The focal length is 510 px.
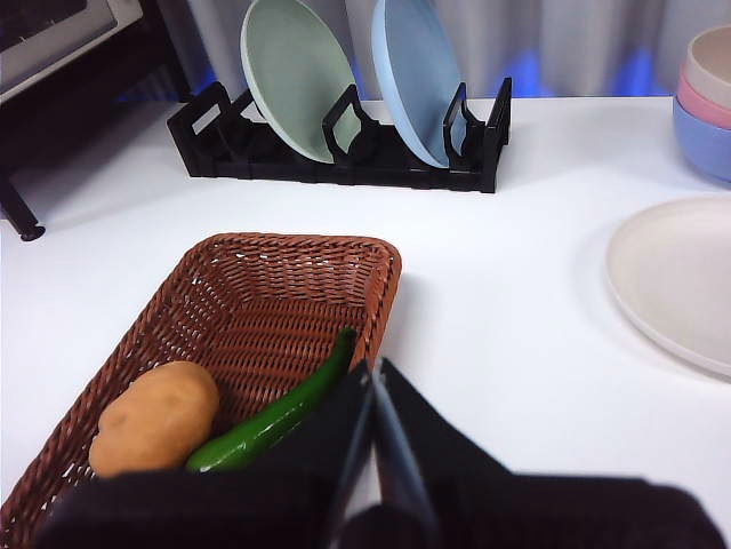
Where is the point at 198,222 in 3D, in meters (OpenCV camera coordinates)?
(-0.217, -0.062, 0.634)

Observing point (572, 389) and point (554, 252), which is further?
point (554, 252)

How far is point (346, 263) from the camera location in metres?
0.45

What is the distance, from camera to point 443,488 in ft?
0.21

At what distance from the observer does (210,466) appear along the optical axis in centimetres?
32.7

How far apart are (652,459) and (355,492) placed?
31.4 cm

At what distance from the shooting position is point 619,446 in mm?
347

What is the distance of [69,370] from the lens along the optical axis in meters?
0.47

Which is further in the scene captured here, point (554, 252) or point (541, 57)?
point (541, 57)

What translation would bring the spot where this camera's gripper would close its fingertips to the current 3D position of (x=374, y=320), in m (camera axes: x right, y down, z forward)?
(0.000, 0.009, 0.241)

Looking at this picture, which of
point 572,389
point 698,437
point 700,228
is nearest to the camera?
point 698,437

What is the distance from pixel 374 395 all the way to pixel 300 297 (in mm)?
379

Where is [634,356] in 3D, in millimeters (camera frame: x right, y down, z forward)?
(199, 64, 397)

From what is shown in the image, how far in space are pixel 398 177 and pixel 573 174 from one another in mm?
202

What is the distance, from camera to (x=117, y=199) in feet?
2.32

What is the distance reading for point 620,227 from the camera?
46.6 cm

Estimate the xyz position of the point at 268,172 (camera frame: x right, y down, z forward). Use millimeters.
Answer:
(-138, -132, 675)

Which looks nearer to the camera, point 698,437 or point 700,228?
point 698,437

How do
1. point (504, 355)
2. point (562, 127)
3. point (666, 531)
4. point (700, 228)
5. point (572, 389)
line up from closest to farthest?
point (666, 531)
point (572, 389)
point (504, 355)
point (700, 228)
point (562, 127)

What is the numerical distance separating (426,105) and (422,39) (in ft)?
0.26

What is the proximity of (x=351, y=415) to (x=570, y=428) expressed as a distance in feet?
1.02

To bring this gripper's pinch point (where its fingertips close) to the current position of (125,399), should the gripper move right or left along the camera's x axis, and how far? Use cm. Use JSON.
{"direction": "left", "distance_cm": 16.8}

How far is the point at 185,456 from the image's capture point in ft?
1.10

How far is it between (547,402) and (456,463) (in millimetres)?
328

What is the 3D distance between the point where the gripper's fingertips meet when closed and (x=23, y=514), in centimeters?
30.3

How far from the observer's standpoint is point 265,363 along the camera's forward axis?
0.43m

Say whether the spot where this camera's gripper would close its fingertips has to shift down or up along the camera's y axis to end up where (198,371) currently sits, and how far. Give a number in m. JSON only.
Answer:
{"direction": "down", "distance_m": 0.044}
